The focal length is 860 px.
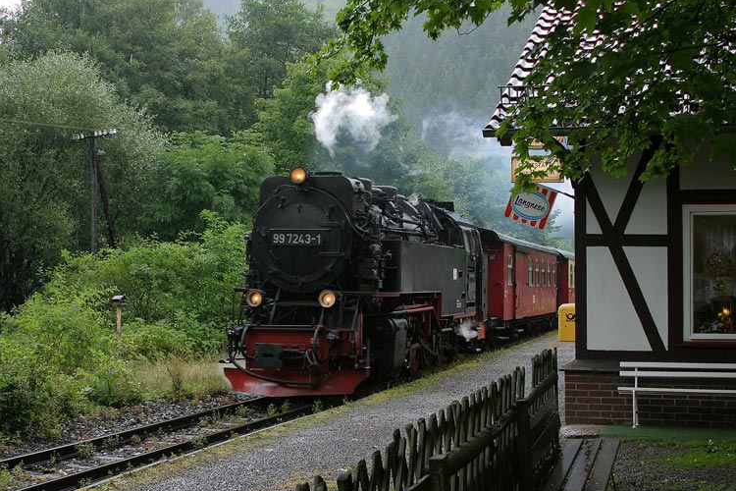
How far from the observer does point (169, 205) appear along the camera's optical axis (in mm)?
27869

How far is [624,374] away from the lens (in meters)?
8.86

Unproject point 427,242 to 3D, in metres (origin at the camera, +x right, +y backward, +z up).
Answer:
(1.01, -14.58, 0.06)

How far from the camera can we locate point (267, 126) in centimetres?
3346

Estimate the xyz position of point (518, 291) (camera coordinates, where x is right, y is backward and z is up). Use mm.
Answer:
(3642, -20674, -1103)

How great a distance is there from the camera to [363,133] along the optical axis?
2484 centimetres

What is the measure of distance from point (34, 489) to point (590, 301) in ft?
19.1

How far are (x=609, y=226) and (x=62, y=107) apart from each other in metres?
25.2

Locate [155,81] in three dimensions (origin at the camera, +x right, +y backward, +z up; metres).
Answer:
(-10.94, -44.17, 8.41)

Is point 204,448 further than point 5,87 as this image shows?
No

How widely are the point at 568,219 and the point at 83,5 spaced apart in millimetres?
37221

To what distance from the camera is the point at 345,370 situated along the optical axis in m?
11.6

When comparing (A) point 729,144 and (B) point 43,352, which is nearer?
(A) point 729,144

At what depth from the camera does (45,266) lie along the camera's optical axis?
28.8 metres

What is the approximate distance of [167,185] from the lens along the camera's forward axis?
27884mm

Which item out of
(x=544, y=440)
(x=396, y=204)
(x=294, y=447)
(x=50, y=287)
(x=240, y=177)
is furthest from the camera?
(x=240, y=177)

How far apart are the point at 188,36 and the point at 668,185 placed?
135 feet

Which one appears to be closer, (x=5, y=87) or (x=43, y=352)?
(x=43, y=352)

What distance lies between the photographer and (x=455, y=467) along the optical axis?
14.2 feet

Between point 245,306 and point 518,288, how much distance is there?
9989 mm

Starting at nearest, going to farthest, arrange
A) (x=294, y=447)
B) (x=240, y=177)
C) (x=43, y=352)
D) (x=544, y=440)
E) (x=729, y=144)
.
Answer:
(x=729, y=144) < (x=544, y=440) < (x=294, y=447) < (x=43, y=352) < (x=240, y=177)

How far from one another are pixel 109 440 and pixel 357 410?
9.73 feet

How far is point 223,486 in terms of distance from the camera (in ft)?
22.3
